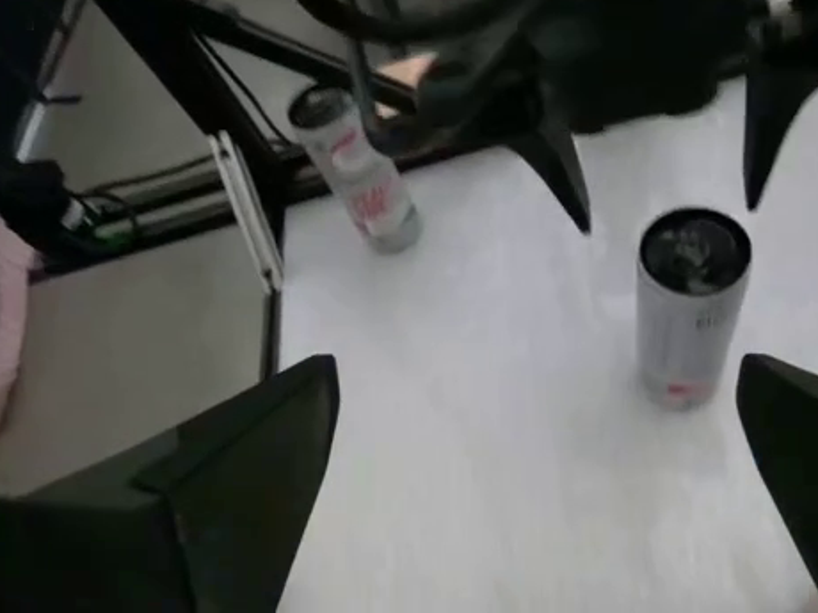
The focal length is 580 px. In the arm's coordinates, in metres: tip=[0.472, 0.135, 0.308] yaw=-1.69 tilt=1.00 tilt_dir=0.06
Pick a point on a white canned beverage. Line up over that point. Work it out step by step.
White canned beverage: at (696, 249)
Going straight down, the gripper lands at: (641, 604)
Error right in the image: about 0.057 m
Error up in the image: about 0.138 m
Image right, in the arm's axes = (cos(yaw), sin(yaw)) = (cos(-1.69), sin(-1.69)) = (-0.119, -0.993)
Image up, in the arm's axes = (-sin(yaw), cos(yaw)) = (0.993, -0.119)
Move = error right * image right + error up * image up = 0.057 * (-0.119, -0.993) + 0.138 * (0.993, -0.119) = (0.130, -0.073) m
Goal = tip + move = (0.472, 0.135) + (0.130, -0.073) = (0.602, 0.062) m
Distance to move = sqrt(0.130^2 + (-0.073)^2) = 0.149 m
Lined up already (within 0.02 m)? 0.149 >= 0.02, so no
